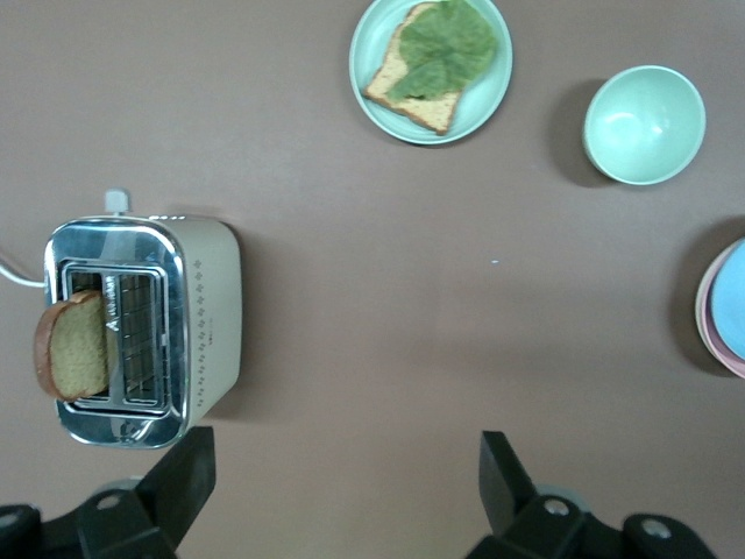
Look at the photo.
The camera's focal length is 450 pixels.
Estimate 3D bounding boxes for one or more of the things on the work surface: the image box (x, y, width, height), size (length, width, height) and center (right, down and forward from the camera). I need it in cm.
- mint green bowl: [583, 65, 122, 120], [13.5, 13.0, 4.2], [33.0, -18.7, 55.5] cm

